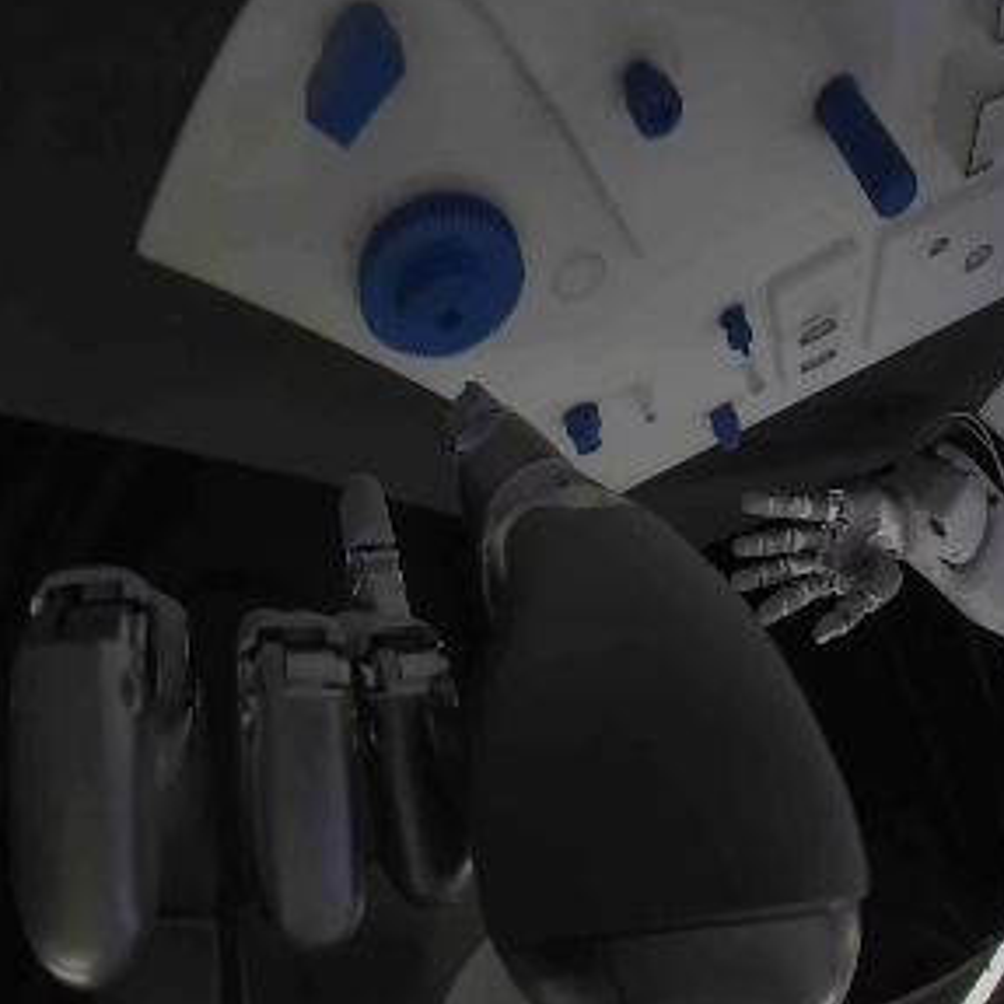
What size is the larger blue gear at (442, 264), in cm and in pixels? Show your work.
Real size ≈ 4.9 cm
Opposite edges: (442, 194), (442, 355)
Apparent size = 355 − 194 = 161 px
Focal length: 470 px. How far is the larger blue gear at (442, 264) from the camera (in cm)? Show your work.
Distance = focal length × real size / apparent size = 470 × 4.9 / 161 = 14.3 cm
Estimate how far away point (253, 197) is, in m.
0.117
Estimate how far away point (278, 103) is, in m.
0.095
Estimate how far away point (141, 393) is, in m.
0.174
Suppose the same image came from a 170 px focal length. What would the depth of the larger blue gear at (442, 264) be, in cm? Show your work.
Distance = focal length × real size / apparent size = 170 × 4.9 / 161 = 5.2 cm
